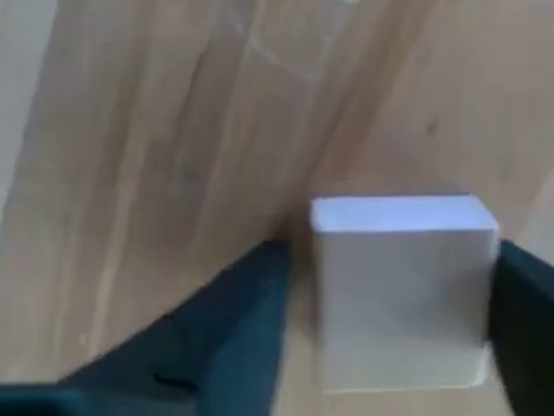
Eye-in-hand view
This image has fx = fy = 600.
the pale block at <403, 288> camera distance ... 9.6 centimetres
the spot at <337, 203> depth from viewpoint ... 10.2 centimetres
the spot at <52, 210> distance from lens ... 10.5 centimetres
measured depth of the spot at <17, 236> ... 10.7 centimetres
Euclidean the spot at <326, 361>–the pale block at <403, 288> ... 1.8 centimetres
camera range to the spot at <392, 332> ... 9.9 centimetres
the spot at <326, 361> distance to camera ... 10.1 centimetres
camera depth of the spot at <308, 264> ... 10.9 centimetres
